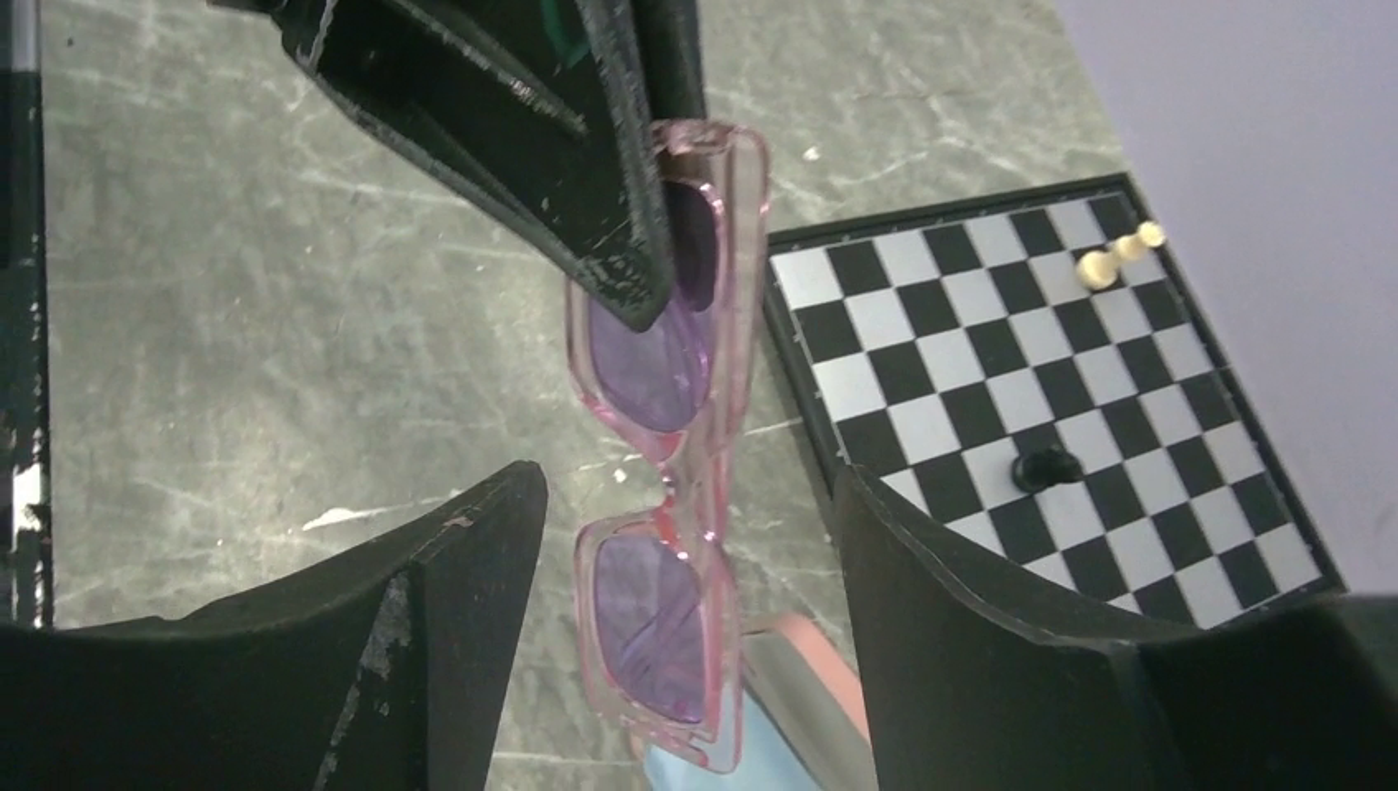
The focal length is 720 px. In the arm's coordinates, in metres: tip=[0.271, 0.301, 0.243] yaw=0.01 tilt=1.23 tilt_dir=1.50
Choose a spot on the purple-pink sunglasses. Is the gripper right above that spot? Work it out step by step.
Purple-pink sunglasses: at (652, 355)
Where the gripper would land: (684, 482)
Gap right in the picture ~ -0.009 m
Gap up in the picture ~ 0.024 m
Picture right, in the arm's axes = (cos(yaw), sin(yaw)) = (cos(0.01), sin(0.01)) = (1.000, 0.010)
Picture up, in the arm's axes = (-sin(yaw), cos(yaw)) = (-0.010, 1.000)
Move = gap right * picture right + gap up * picture up = -0.009 * (1.000, 0.010) + 0.024 * (-0.010, 1.000) = (-0.009, 0.024) m
Goal = tip + move = (0.271, 0.301) + (-0.009, 0.024) = (0.262, 0.325) m
Length of the move = sqrt((-0.009)**2 + 0.024**2) = 0.026 m
Lined up (within 0.02 m)? 0.026 >= 0.02, so no
